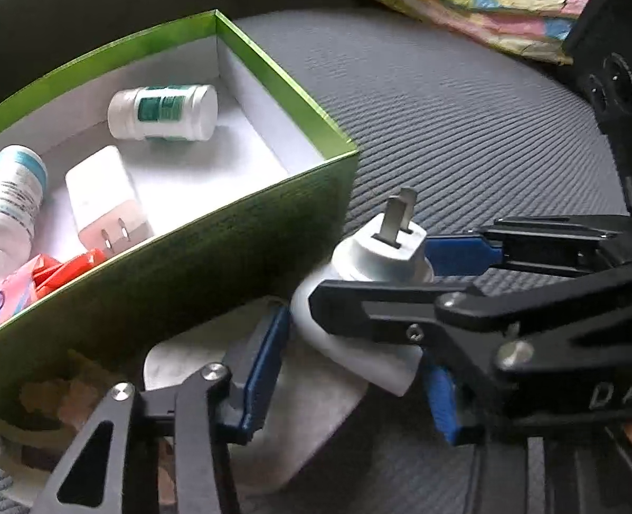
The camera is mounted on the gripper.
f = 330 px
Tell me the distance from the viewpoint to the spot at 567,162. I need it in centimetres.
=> 25.1
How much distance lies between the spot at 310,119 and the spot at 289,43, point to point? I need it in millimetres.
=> 245
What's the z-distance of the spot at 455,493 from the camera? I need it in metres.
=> 0.113
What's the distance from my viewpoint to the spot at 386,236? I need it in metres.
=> 0.105
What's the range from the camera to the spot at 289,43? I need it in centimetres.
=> 31.0
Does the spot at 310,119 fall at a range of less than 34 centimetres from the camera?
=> yes
